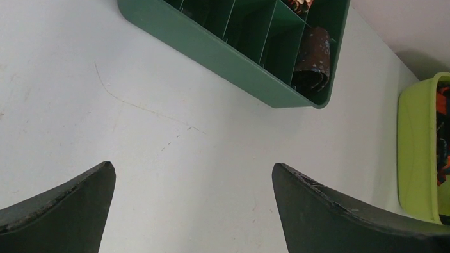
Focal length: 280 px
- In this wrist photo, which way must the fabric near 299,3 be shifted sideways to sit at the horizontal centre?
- Left
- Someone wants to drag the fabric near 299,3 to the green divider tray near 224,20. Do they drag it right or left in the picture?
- Left
